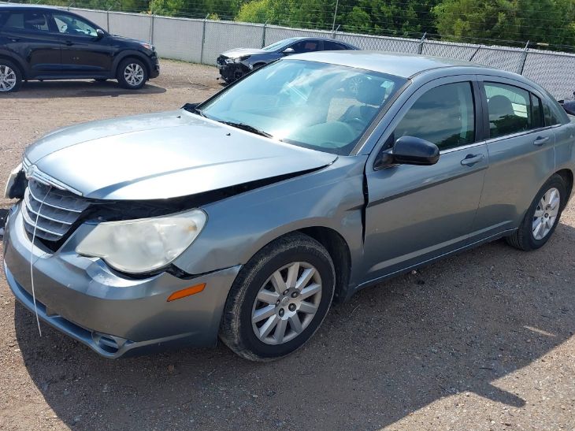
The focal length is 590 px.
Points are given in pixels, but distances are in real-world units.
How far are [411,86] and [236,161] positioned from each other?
1408 mm

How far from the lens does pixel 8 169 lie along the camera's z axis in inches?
264

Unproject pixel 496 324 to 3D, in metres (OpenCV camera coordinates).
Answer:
(1.48, 0.77, 4.16)

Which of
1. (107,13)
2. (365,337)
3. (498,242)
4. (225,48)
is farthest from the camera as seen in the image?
(107,13)

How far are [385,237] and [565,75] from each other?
15.5 m

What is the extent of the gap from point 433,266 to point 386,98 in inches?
68.2

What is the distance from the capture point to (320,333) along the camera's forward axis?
12.5 feet

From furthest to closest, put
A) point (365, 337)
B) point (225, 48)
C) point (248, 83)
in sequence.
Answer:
point (225, 48) → point (248, 83) → point (365, 337)

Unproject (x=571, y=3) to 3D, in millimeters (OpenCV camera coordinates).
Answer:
(13950, -10405, 29059)

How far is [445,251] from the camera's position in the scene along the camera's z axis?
4.39 metres

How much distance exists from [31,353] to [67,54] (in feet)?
35.0

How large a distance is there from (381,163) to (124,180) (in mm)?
1555

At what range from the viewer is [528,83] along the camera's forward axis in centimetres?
510

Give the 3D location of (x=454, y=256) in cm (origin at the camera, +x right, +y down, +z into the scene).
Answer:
(142, 35, 501)

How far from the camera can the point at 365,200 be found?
3562mm

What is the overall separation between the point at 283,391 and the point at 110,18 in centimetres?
2825

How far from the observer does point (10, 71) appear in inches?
477

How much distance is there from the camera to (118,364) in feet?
11.0

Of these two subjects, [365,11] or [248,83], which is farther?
[365,11]

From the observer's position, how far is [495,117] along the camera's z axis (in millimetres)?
4585

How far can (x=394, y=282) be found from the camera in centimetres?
463

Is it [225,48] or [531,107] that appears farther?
[225,48]

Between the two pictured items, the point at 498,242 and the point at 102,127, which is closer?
the point at 102,127
